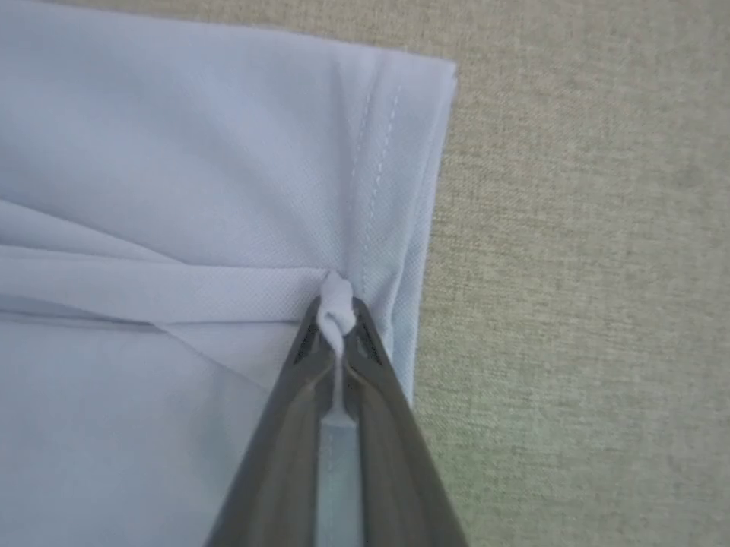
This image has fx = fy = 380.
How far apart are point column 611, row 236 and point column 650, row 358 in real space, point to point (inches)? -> 1.4
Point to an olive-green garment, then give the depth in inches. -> no olive-green garment in this image
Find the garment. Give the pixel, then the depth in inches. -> column 101, row 190, 3.9 inches
